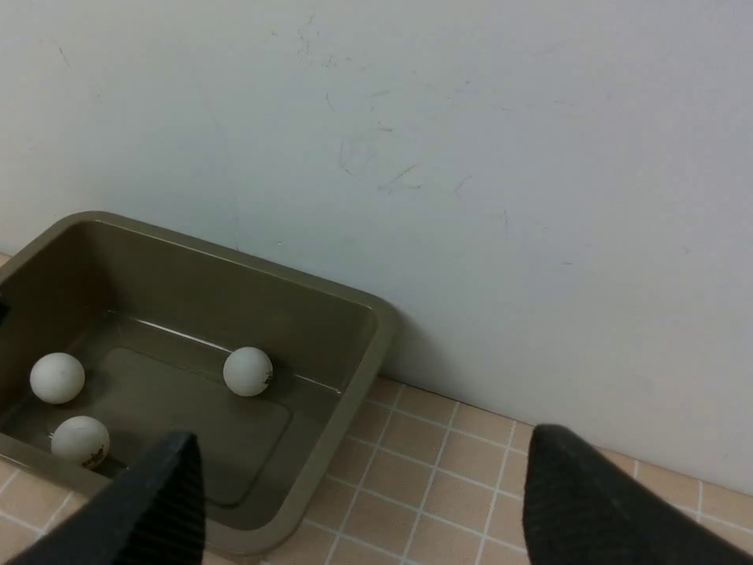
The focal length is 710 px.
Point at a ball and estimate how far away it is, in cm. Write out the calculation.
Location: (249, 363)
Endpoints: (223, 371), (272, 371)
Apparent span = 272 - 223 = 49 px
Physical span ~ 3.9 cm
Distance = focal length * physical span / apparent span = 710 * 3.9 / 49 = 56.5 cm
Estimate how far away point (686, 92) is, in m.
0.379
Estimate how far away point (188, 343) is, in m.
0.627
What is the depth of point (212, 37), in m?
0.464
